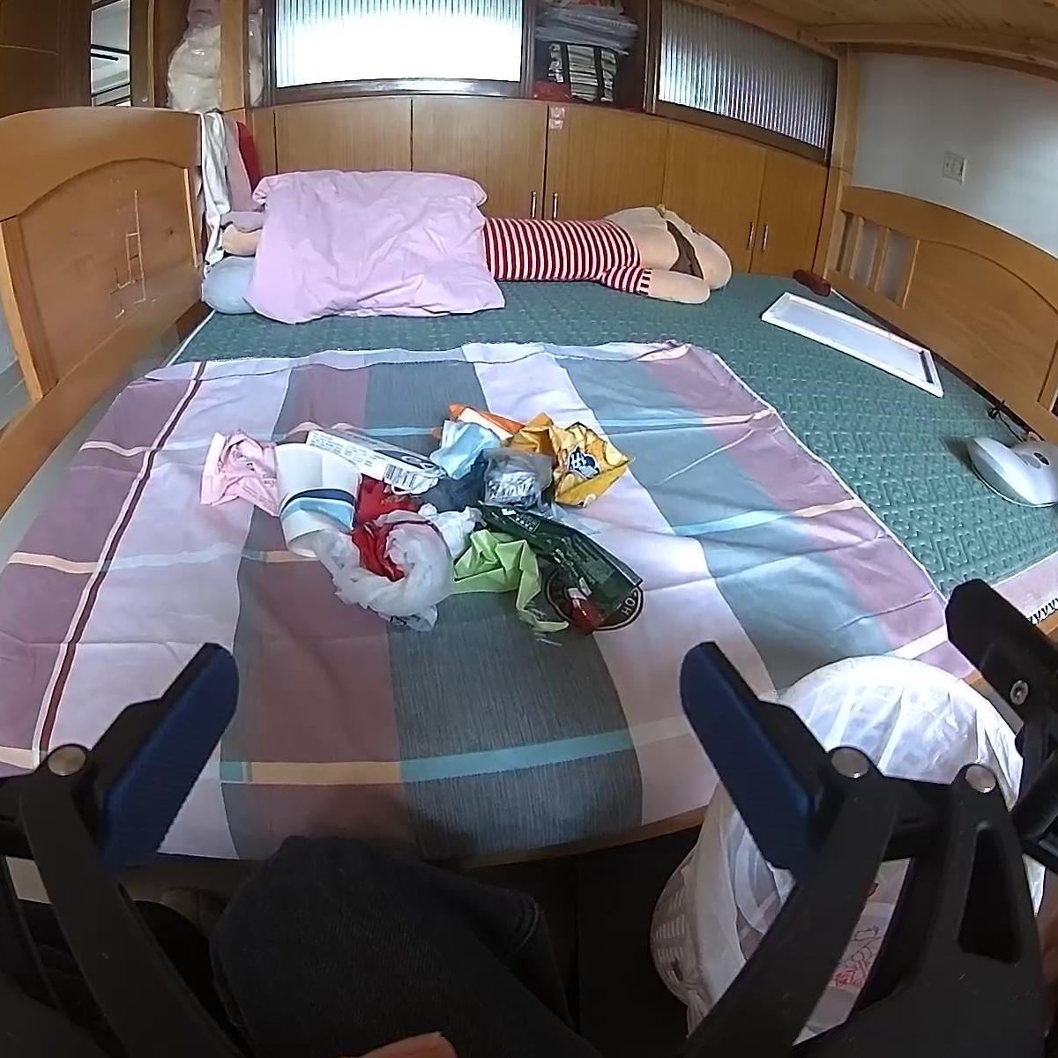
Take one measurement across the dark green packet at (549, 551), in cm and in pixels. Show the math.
True size ~ 14.0 cm
Edge pixels: (496, 506), (629, 619)
Apparent size = sqrt((629 - 496)**2 + (619 - 506)**2) = 175 px
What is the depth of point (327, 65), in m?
1.137
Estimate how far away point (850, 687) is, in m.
0.264
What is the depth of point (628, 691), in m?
0.351
